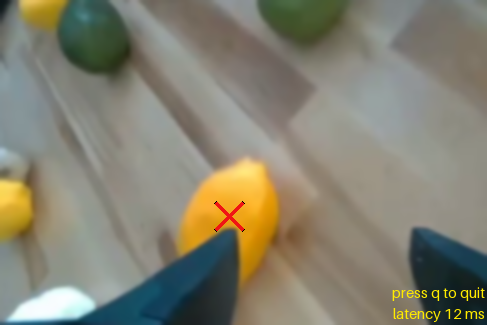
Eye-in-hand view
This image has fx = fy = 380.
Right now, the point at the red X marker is 94 millimetres from the gripper tips.
